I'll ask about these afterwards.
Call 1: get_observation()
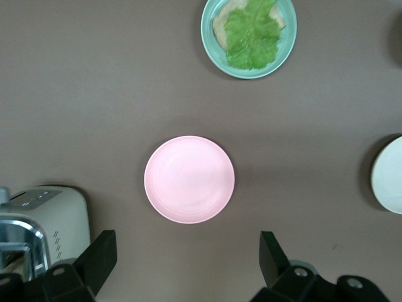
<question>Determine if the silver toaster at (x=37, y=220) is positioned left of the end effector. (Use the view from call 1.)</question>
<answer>yes</answer>
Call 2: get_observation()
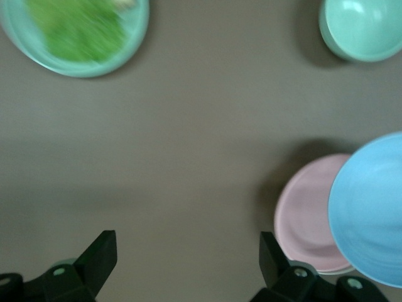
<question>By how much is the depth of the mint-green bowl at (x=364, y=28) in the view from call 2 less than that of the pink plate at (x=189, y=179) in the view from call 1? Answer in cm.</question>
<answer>18.9cm</answer>
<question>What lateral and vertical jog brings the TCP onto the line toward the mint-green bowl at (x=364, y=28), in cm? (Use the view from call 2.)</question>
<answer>right: 25.7cm, up: 23.4cm</answer>
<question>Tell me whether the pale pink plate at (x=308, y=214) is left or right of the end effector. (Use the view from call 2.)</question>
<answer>right</answer>
